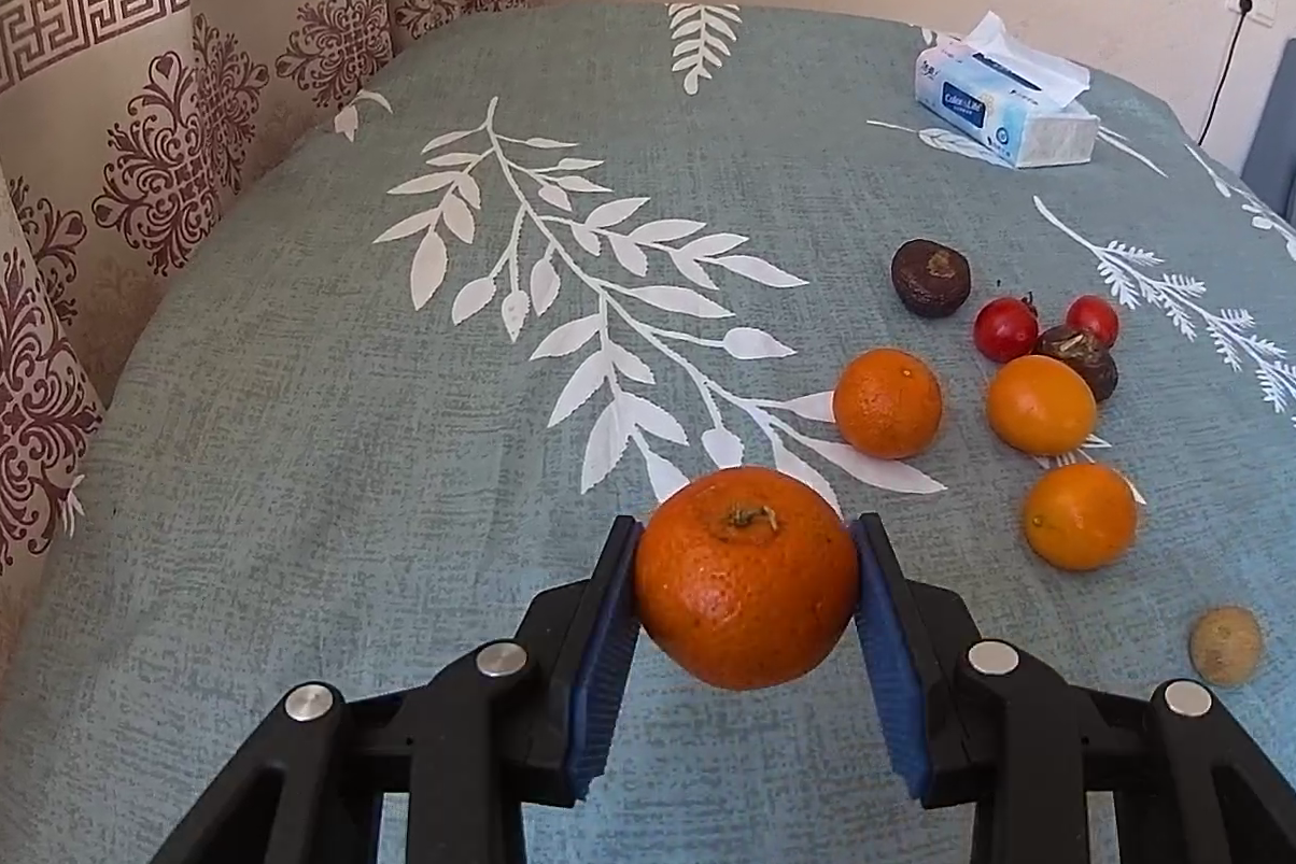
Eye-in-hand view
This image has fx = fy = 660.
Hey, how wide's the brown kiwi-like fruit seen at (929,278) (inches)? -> 1.5 inches
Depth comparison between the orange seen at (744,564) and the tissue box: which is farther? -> the tissue box
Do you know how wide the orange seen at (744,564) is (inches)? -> 1.4 inches
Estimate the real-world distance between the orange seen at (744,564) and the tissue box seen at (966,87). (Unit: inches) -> 17.3 inches
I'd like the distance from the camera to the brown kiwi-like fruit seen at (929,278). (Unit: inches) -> 11.3 inches
